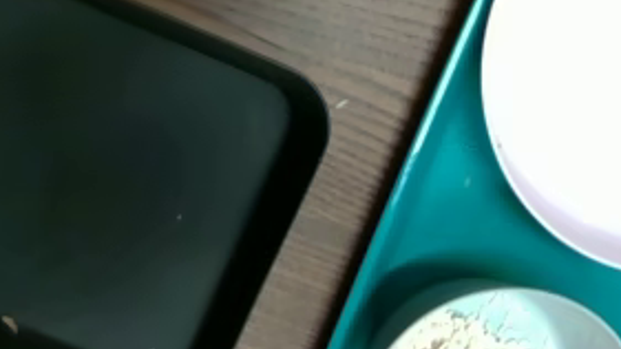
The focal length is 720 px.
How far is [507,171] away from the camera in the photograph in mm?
321

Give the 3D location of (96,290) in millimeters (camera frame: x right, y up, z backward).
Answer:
(-99, -53, -325)

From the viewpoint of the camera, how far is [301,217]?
33.5 centimetres

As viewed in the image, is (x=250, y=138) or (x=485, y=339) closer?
(x=250, y=138)

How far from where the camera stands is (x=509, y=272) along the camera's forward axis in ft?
1.155

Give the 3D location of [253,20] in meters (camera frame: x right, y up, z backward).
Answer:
(-0.026, 0.068, -0.312)

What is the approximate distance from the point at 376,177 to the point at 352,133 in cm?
2.4

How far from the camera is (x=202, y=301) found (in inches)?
13.14

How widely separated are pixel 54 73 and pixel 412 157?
0.531 feet

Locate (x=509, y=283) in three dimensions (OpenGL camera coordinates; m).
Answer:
(0.089, -0.049, -0.344)

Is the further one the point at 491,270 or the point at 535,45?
the point at 491,270

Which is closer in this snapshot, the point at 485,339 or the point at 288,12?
the point at 288,12

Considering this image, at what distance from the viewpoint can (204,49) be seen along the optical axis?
30.6 centimetres

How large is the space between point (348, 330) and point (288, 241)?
0.163 feet

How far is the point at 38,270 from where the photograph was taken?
12.54 inches

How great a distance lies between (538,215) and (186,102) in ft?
0.529

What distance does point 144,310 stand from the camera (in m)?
0.330

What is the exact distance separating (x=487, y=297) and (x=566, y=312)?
34mm

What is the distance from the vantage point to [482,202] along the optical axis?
0.343 metres

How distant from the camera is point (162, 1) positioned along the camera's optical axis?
304mm

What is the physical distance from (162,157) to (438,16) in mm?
139
